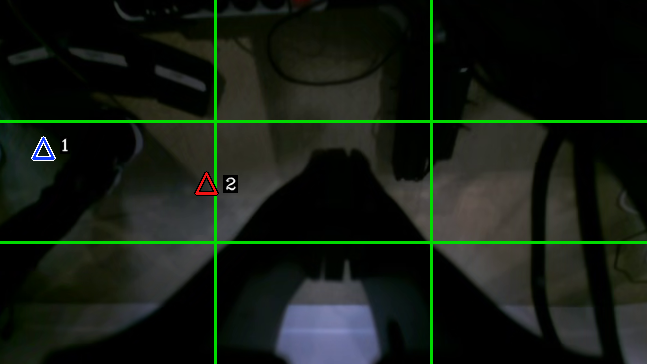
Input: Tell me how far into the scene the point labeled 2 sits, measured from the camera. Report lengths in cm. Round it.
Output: Roughly 79 cm
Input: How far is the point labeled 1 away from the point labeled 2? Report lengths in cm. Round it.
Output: Roughly 37 cm
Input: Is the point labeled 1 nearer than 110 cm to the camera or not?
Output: Yes
